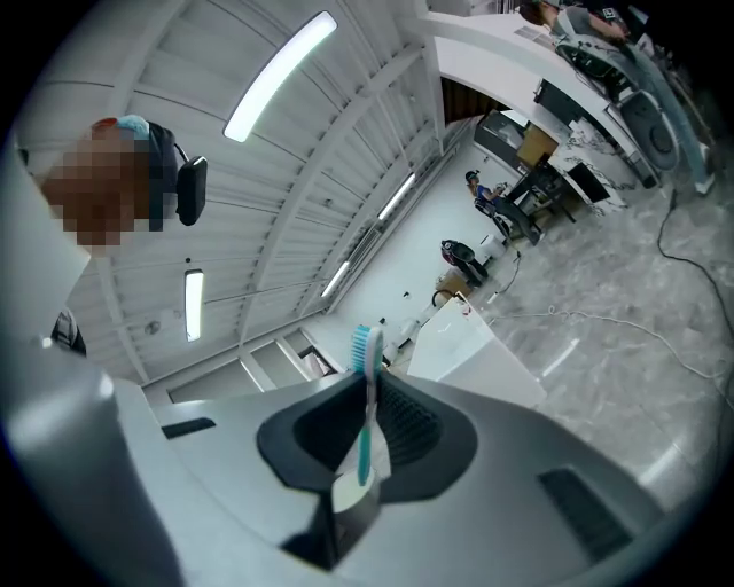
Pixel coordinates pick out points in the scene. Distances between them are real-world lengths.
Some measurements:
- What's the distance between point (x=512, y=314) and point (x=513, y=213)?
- About 1.77 m
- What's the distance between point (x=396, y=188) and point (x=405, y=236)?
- About 1.31 m
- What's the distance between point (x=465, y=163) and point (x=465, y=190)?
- About 0.78 m
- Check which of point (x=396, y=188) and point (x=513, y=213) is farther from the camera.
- Point (x=396, y=188)
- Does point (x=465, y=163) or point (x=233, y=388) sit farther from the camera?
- Point (x=465, y=163)
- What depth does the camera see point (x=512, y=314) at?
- About 1.83 m
